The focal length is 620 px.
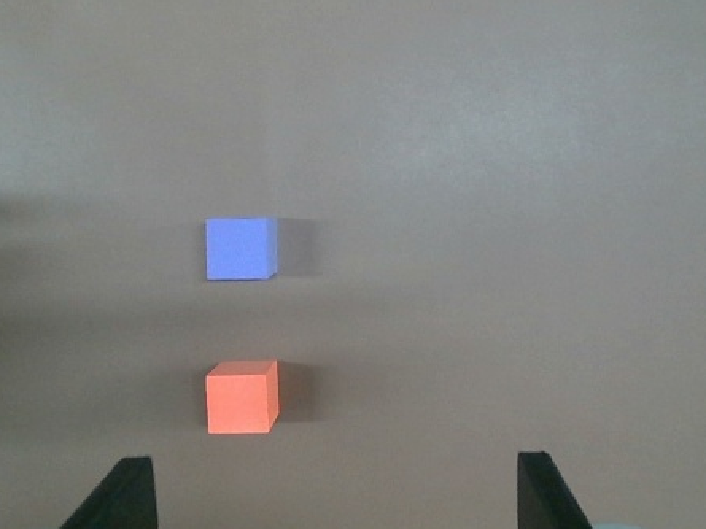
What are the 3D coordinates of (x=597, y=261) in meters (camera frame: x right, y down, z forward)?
(0.262, -0.004, 0.650)

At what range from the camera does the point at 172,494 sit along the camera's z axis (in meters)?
0.715

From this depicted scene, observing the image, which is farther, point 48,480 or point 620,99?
point 48,480

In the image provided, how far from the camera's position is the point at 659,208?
0.639 metres

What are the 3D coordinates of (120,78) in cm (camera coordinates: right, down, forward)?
(-25.0, -20.1, 66.3)

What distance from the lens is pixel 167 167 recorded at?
67.0 centimetres

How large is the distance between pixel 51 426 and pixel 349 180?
43.8cm

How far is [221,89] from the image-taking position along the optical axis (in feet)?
2.152

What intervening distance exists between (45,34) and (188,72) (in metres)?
0.162

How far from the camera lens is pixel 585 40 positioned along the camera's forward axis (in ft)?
2.044

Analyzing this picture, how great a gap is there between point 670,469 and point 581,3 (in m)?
0.514

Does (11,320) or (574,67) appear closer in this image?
(574,67)

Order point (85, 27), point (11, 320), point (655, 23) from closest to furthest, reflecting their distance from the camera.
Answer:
point (655, 23), point (85, 27), point (11, 320)

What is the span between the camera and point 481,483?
27.08 inches

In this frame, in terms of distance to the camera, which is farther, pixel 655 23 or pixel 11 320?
pixel 11 320

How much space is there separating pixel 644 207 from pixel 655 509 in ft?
1.104

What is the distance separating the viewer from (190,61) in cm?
65.5

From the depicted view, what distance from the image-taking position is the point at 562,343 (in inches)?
26.10

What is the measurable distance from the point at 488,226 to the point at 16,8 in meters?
0.559

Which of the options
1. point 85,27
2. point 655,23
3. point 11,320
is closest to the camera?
point 655,23

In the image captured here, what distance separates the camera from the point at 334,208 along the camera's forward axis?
66.3 centimetres

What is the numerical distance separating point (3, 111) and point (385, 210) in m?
0.430

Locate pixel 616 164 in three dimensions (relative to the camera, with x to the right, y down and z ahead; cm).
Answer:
(27.9, -10.7, 63.6)
